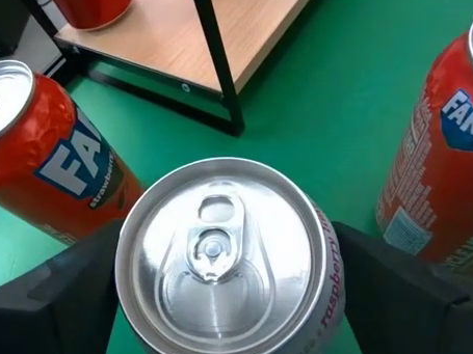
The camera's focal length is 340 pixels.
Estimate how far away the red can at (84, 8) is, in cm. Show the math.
Real size ≈ 5.8 cm
Endpoints: (58, 8), (128, 8)
Size in the image = 128 - 58 = 70 px
Depth = focal length · real size / size in the image = 340 · 5.8 / 70 = 28.2 cm
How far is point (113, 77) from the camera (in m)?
0.328
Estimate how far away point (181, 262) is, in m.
0.085
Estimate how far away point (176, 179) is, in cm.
9.8
